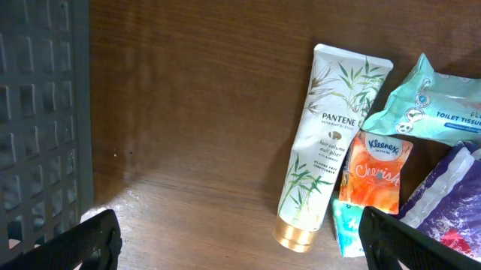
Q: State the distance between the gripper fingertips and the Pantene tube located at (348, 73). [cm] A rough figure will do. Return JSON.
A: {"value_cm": 20}
